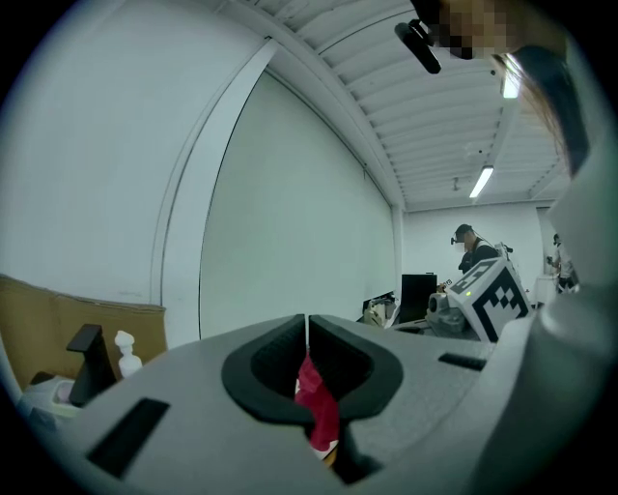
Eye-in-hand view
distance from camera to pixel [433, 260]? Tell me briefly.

Pixel [433, 260] appears at a camera distance of 3.27 m.

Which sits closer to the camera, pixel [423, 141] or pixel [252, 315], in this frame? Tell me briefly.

Looking at pixel [423, 141] and pixel [252, 315], what sits nearer the lens is pixel [252, 315].

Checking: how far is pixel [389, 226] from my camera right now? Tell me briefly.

Along the camera's viewing axis, pixel [389, 226] is 3.06 m out.

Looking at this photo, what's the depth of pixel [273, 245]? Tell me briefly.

Along the camera's viewing axis, pixel [273, 245] is 0.77 m out.

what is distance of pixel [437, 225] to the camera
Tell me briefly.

The z-distance from the camera to pixel [437, 225] is 3.34 m.

